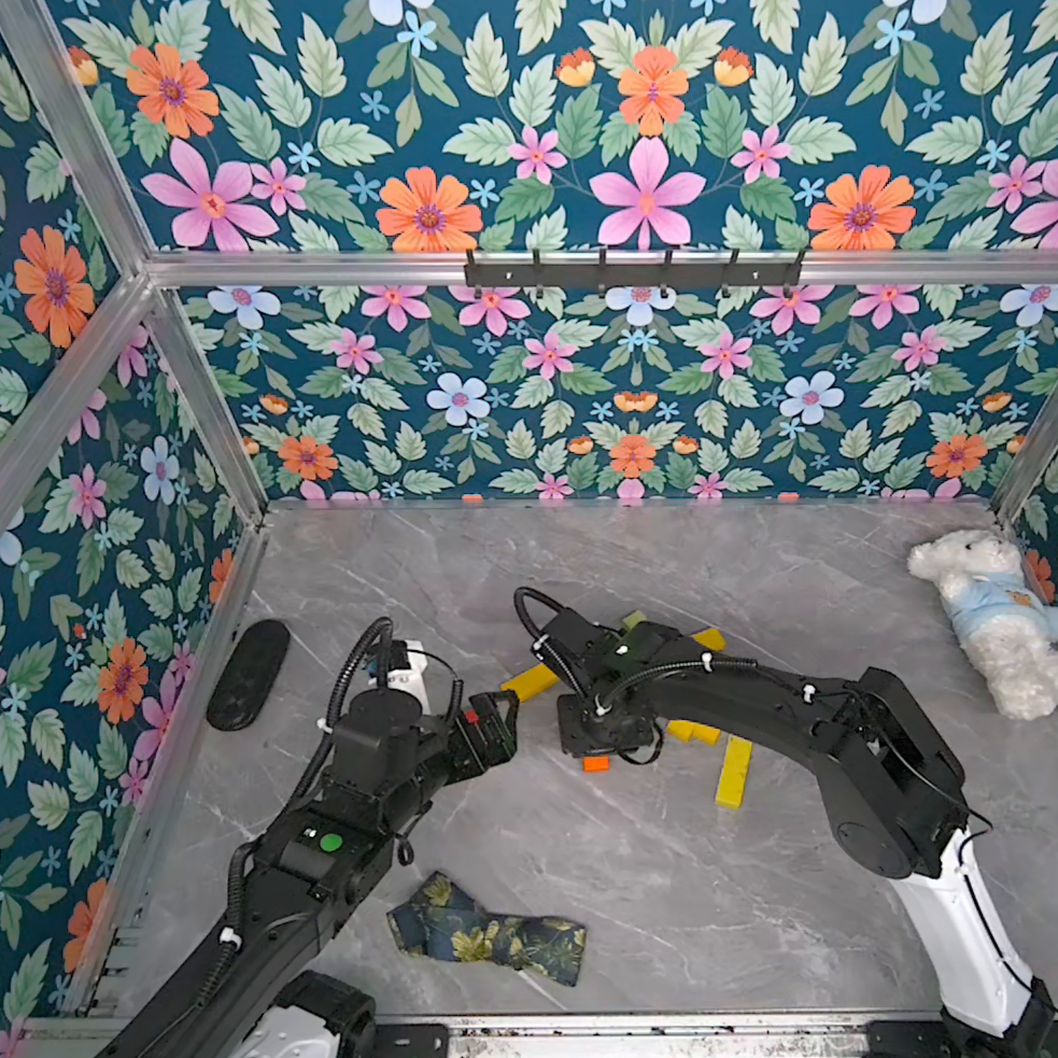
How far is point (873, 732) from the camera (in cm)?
60.6
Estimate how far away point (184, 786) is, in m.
0.953
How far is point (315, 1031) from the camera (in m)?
0.629
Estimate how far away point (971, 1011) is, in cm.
63.1
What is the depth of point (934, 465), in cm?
121.9
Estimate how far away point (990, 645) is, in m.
0.961
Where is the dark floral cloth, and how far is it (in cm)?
(440, 919), 80.7 cm
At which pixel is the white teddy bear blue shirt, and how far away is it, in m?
(1011, 635), 0.964 m
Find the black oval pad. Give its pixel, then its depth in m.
(256, 651), 1.019 m
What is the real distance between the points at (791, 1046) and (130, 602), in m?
0.893
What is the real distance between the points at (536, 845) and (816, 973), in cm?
32.3
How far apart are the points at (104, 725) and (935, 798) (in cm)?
88.7
